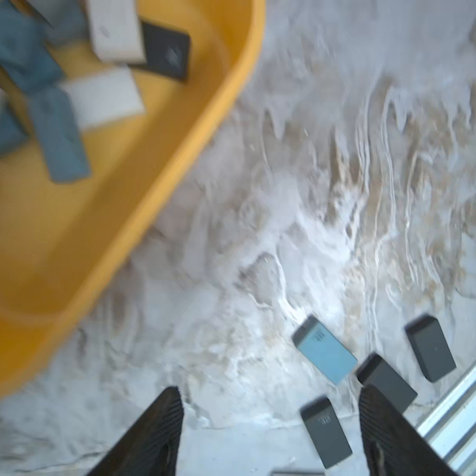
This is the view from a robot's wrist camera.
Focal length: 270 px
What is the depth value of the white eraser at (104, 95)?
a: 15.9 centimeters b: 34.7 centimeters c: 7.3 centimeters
a
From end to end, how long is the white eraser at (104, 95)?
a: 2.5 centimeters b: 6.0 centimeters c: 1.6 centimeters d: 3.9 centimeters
d
